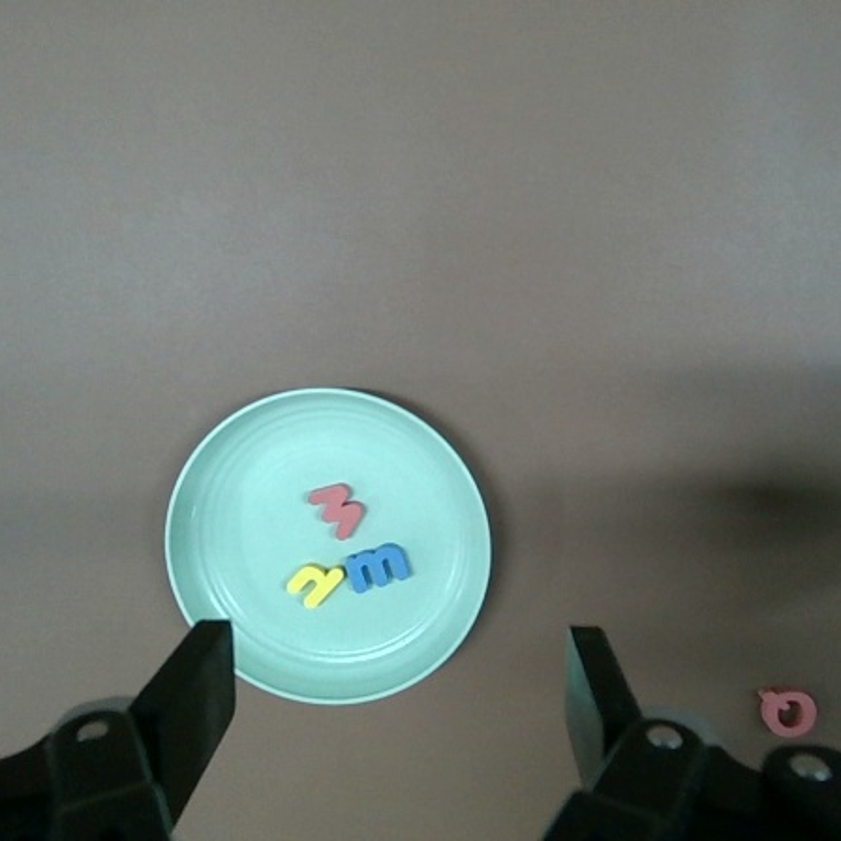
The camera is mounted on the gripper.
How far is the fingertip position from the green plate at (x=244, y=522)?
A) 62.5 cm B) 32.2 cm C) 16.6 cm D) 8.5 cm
B) 32.2 cm

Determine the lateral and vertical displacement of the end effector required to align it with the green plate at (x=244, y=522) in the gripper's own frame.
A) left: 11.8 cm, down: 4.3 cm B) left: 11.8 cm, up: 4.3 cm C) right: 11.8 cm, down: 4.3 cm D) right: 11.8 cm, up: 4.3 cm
A) left: 11.8 cm, down: 4.3 cm

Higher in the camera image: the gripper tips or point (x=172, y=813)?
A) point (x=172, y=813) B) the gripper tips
B) the gripper tips

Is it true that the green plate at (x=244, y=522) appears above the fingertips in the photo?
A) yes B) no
A) yes

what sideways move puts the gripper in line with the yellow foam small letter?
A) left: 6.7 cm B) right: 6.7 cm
A) left: 6.7 cm

